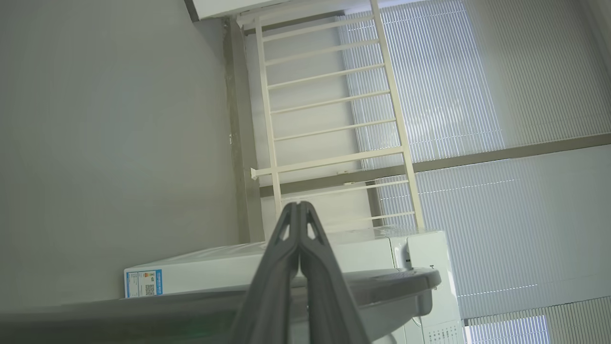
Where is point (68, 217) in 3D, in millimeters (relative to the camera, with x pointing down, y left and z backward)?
(107, 511, -488)

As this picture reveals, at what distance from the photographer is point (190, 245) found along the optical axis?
0.862 meters

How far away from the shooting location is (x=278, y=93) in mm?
1407

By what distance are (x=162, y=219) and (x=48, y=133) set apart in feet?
1.237

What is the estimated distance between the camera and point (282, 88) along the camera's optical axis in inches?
55.37

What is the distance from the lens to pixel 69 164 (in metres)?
0.509

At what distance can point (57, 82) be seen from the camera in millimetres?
506

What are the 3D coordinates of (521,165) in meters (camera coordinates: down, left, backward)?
(-0.019, -1.142, -1.178)

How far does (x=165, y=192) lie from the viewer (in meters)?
0.787

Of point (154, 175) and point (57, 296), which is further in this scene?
point (154, 175)

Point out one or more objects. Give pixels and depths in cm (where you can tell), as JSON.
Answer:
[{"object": "white ladder-like rack", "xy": [329, 119]}, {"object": "washing machine", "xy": [363, 248], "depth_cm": 49.4}]

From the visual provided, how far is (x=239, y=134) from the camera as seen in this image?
4.276ft

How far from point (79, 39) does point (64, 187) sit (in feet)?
1.281

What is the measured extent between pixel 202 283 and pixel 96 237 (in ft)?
0.914

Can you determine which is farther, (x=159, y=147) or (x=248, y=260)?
(x=159, y=147)

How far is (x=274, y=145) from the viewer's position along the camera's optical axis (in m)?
1.347

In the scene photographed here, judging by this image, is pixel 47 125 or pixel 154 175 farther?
pixel 154 175

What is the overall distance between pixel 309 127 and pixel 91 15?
97.2 centimetres
